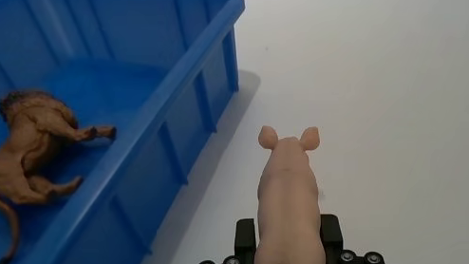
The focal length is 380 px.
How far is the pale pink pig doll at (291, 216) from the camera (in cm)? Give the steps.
True size: about 2.6 cm
Endpoints: (257, 216), (319, 216)
Apparent size = 319 - 257 = 62 px
Depth = focal length * true size / apparent size = 380 * 2.6 / 62 = 15.9 cm
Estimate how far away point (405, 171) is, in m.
0.240
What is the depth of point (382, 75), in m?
0.310
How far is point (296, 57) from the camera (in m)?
0.332
